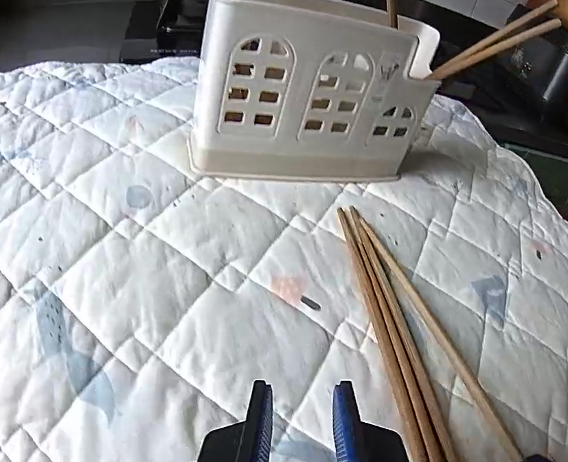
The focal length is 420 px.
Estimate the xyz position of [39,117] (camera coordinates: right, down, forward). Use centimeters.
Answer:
(-23.7, -11.7, 35.5)

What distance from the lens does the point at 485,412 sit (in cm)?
21.5

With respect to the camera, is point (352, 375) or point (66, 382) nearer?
point (66, 382)

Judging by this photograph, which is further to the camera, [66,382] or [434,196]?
[434,196]

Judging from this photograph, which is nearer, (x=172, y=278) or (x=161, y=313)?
(x=161, y=313)

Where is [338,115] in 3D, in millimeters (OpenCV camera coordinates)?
(41, -90, 317)

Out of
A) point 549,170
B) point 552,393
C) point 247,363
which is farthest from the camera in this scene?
point 549,170

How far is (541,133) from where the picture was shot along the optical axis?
2.534ft

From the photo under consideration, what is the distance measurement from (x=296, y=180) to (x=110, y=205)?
0.493 feet

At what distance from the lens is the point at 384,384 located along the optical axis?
0.219m

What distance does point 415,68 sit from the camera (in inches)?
13.68

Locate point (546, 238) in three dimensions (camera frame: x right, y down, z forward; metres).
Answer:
(0.277, 0.000, 0.388)

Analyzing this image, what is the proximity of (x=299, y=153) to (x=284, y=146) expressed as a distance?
0.015m

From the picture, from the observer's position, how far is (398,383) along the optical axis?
215 mm

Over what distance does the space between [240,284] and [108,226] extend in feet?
0.328

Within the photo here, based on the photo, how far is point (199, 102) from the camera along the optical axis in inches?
12.02

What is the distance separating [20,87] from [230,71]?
295 millimetres

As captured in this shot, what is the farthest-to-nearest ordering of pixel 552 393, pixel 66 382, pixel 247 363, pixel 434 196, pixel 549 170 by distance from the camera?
pixel 549 170 → pixel 434 196 → pixel 552 393 → pixel 247 363 → pixel 66 382

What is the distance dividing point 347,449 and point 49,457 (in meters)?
0.147

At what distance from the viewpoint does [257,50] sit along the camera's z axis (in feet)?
0.879

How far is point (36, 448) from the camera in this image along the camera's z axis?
0.152m

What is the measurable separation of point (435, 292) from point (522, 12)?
3.086ft

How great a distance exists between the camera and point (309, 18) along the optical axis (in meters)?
0.253
